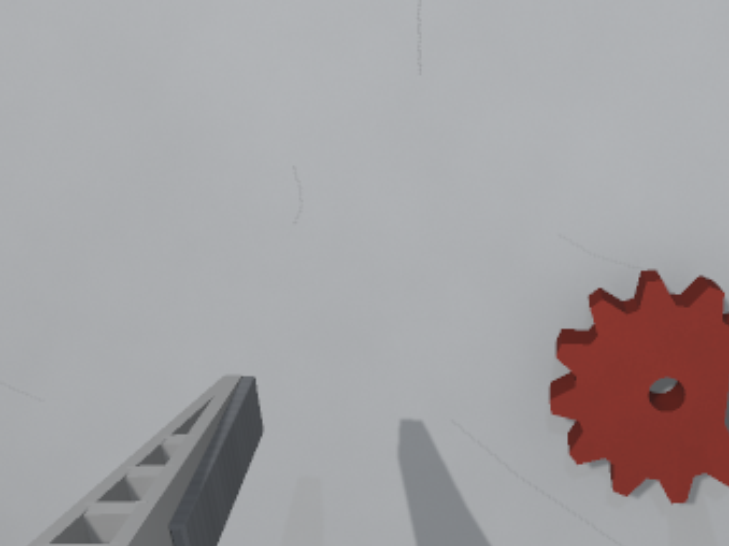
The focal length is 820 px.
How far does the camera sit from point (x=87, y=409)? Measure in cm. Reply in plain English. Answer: Point (x=87, y=409) is at a depth of 22.5cm.
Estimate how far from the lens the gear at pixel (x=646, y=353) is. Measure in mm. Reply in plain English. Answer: The depth of the gear at pixel (x=646, y=353) is 176mm.
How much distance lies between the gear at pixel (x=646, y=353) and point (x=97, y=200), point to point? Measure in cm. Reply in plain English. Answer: As the crow flies, the gear at pixel (x=646, y=353) to point (x=97, y=200) is 13.7cm.
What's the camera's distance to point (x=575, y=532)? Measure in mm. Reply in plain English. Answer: The range from the camera to point (x=575, y=532) is 201mm.
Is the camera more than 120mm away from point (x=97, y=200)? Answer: yep
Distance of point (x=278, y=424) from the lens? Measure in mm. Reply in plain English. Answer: The distance from the camera to point (x=278, y=424) is 214mm.
